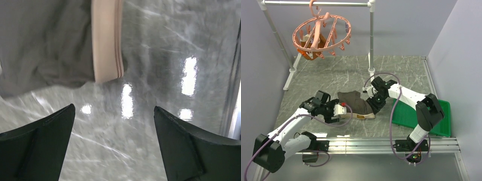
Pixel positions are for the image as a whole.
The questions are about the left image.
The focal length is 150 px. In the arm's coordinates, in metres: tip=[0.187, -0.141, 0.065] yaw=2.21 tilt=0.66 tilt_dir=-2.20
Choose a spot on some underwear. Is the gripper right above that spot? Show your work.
Underwear: at (45, 45)
Going straight down, the gripper lands at: (125, 94)
Error right in the picture ≈ -0.097 m
Error up in the picture ≈ 0.064 m
Picture right, in the arm's axes = (cos(yaw), sin(yaw)) = (cos(2.21), sin(2.21)) = (-0.597, 0.803)
Picture up, in the arm's axes = (-sin(yaw), cos(yaw)) = (-0.803, -0.597)
Move = error right * picture right + error up * picture up = -0.097 * (-0.597, 0.803) + 0.064 * (-0.803, -0.597) = (0.007, -0.116) m
Goal = tip + move = (0.187, -0.141) + (0.007, -0.116) = (0.194, -0.257) m
Distance to move = sqrt(0.007^2 + (-0.116)^2) = 0.116 m
Lined up (within 0.02 m)? 0.116 >= 0.02, so no
